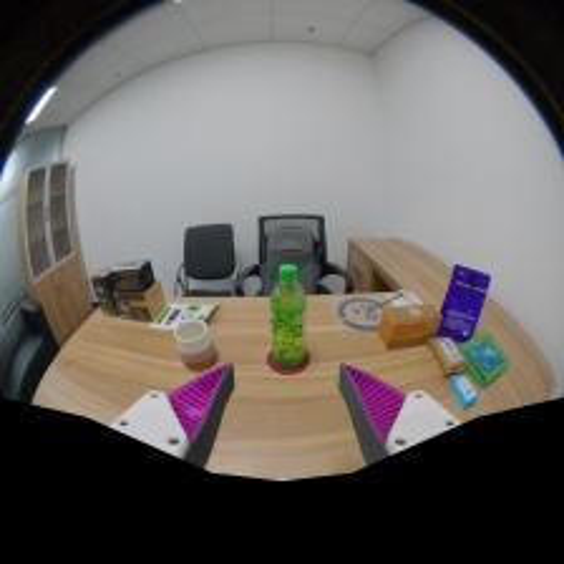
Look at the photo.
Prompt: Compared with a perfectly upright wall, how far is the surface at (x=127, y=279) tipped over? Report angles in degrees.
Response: 3

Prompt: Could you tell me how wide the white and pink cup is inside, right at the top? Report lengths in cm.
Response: 6.7

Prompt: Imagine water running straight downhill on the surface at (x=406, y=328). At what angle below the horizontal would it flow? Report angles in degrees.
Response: 88

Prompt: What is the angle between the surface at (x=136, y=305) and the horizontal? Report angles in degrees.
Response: 89

